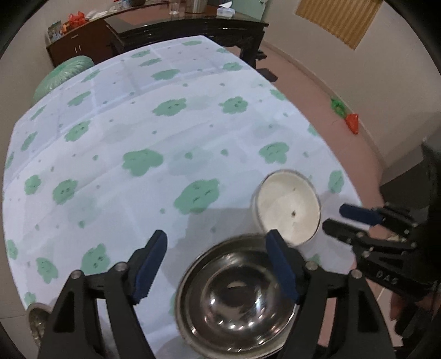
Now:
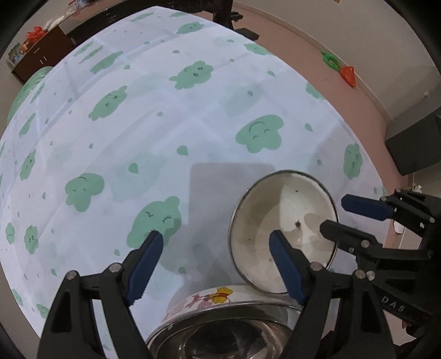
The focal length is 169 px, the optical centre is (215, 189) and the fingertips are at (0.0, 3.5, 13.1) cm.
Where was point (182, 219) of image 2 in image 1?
[219, 194]
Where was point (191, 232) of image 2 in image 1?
[224, 204]
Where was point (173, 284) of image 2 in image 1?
[204, 239]
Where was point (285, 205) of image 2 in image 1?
[286, 198]
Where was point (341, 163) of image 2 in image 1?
[326, 180]
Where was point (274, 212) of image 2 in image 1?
[278, 202]
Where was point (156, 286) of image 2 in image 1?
[189, 240]
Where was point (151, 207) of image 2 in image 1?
[198, 183]
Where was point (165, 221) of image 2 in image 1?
[207, 194]
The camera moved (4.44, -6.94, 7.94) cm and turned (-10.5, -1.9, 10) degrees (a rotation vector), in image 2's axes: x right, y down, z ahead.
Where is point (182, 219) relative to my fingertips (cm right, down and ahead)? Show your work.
Match in image 1: (219, 194)
Lens distortion: small
Without the rotation = (219, 194) rotated by (10.5, 1.9, -10) degrees = (223, 162)
Shift in y = 162 - 219 = -57 px
Pixels from centre = 162 - 189 = -27 px
Depth = (focal length · move down - pixels from centre · move ahead) / shift = (169 · (-6.94) - (-27) · 7.94) / (-57) = (-1172.86 - (-214.38)) / (-57) = -958.48 / (-57) = 16.8 cm
Right of the camera ≈ -3.4 cm
Down from the camera ≈ 3.1 cm
Offset = (right, down, depth) - fingertips = (-3.4, 3.1, 16.8) - (0.0, 3.5, 13.1) = (-3.4, -0.4, 3.7) cm
Is that point where the fingertips would close? no
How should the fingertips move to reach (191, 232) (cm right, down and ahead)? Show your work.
Match in image 1: (224, 204)
Lens distortion: small
Without the rotation = (224, 204) rotated by (10.5, 1.9, -10) degrees = (229, 171)
Shift in y = 171 - 232 = -61 px
Pixels from centre = 171 - 189 = -18 px
Depth = (focal length · move down - pixels from centre · move ahead) / shift = (169 · (-6.94) - (-18) · 7.94) / (-61) = (-1172.86 - (-142.92)) / (-61) = -1029.94 / (-61) = 16.9 cm
Right of the camera ≈ -2.5 cm
Down from the camera ≈ 4.5 cm
Offset = (right, down, depth) - fingertips = (-2.5, 4.5, 16.9) - (0.0, 3.5, 13.1) = (-2.5, 1.0, 3.8) cm
Is that point where the fingertips would close? no
